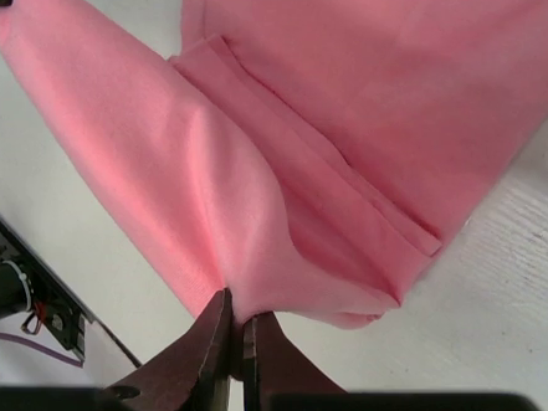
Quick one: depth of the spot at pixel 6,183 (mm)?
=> ~560 millimetres
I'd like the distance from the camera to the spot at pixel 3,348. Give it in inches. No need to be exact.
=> ~28 inches
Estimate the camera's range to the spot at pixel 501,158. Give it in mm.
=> ~221 millimetres
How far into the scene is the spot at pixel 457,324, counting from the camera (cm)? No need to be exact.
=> ~25 centimetres
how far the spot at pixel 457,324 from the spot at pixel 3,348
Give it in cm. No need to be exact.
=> ~72 centimetres
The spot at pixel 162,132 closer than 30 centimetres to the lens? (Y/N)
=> Y
